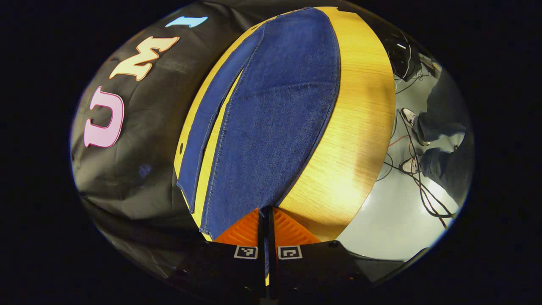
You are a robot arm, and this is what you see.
Depth of the round wooden table located at column 351, row 140 from the viewer? Give it in millimeters. Tell me briefly.
=> Depth: 99 millimetres.
Need to know the nearer one: the spot at column 321, row 131 or the spot at column 237, row 75. Tell me briefly.
=> It looks like the spot at column 321, row 131 is nearer.
Checking: how far is the spot at column 365, row 81 from my camera right now? Give it in millimeters. Tell me briefly.
=> I'd say 89 millimetres.
please estimate depth for the spot at column 286, row 218
Give it in millimeters. Tell me briefly.
=> The spot at column 286, row 218 sits about 110 millimetres away.
